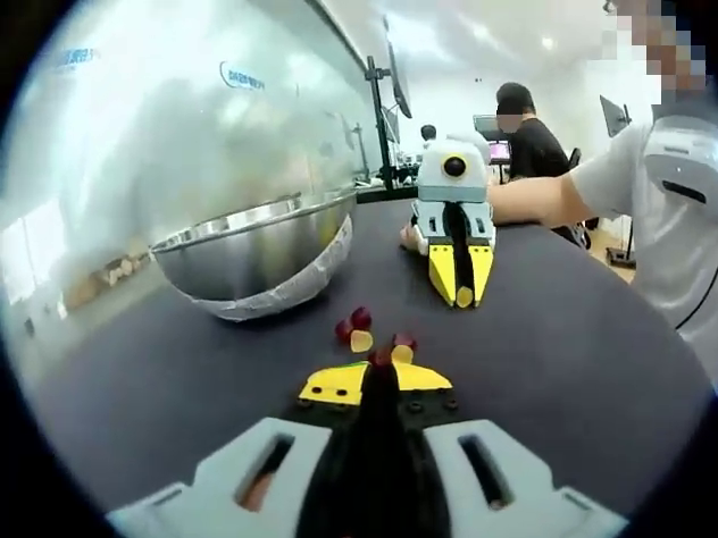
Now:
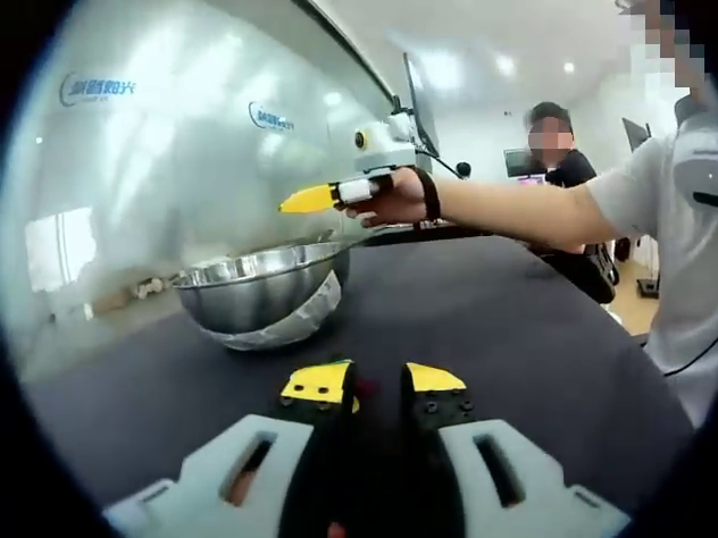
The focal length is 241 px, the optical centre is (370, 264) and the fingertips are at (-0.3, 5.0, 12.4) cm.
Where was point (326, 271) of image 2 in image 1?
[338, 216]
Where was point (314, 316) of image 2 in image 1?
[328, 268]
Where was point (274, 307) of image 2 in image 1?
[278, 261]
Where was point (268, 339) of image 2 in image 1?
[278, 301]
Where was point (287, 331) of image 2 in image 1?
[302, 288]
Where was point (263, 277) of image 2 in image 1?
[260, 226]
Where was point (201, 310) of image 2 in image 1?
[190, 275]
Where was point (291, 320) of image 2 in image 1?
[306, 274]
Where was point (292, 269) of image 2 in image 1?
[294, 216]
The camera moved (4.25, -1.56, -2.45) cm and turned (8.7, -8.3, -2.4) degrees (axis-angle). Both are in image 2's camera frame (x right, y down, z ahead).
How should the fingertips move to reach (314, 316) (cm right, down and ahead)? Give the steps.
Match in image 1: (328, 268)
Lens distortion: small
With the camera's turn undone = (328, 268) rotated by (-8.7, 8.3, 2.4) degrees = (362, 304)
Parallax in x = 362 - 314 = 48 px
Pixels from centre = 362 - 370 = -8 px
Depth = (focal length · move right - pixels from centre · move ahead) / parallax = (241 · 4.25 - (-8) · (-2.45)) / 48 = (1024.25 - 19.6) / 48 = 1004.65 / 48 = 20.9 cm
Right of the camera ≈ -5.1 cm
Down from the camera ≈ 4.6 cm
Offset = (right, down, depth) - fingertips = (-5.1, 4.6, 20.9) - (-0.3, 5.0, 12.4) = (-4.8, -0.4, 8.5) cm
Between the fingers? no
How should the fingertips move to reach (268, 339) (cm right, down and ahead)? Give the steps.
Match in image 1: (278, 301)
Lens distortion: too large to triangulate
Depth by eye ≈ 18.1 cm
Right of the camera ≈ -8.5 cm
Down from the camera ≈ 6.3 cm
Offset = (right, down, depth) - fingertips = (-8.5, 6.3, 18.1) - (-0.3, 5.0, 12.4) = (-8.2, 1.3, 5.7) cm
Between the fingers? no
